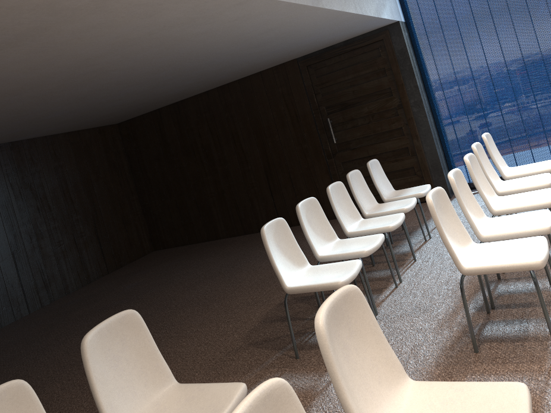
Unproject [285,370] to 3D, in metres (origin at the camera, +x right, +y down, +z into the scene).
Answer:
(0.06, 1.05, 3.58)

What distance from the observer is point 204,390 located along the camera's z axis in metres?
2.52

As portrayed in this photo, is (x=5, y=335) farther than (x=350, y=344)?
Yes

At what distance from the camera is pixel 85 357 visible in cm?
233

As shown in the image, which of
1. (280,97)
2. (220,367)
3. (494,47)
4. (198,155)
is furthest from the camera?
(198,155)

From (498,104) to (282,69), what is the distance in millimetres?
3033

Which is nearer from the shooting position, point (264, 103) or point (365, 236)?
point (365, 236)

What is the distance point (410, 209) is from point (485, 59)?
109 inches

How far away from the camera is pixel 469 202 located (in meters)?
3.81

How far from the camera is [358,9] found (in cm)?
534

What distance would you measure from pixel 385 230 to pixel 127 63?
8.80 ft

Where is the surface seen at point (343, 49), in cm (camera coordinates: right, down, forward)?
(96, -220, 712)

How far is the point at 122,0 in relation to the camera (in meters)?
2.76

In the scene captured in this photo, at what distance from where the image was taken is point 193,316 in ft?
17.3

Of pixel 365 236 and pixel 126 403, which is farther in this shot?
pixel 365 236

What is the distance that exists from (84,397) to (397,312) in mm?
2406

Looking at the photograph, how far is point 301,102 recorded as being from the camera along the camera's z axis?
25.1 feet

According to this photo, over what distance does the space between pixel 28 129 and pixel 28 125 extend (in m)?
0.42

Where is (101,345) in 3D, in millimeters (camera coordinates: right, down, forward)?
(-782, 618, 2441)

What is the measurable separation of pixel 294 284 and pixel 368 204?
2032mm

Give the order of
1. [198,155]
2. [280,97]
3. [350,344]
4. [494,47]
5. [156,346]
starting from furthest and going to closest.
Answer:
[198,155] → [280,97] → [494,47] → [156,346] → [350,344]

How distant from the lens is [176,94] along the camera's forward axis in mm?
7732

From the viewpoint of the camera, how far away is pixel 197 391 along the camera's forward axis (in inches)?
99.9
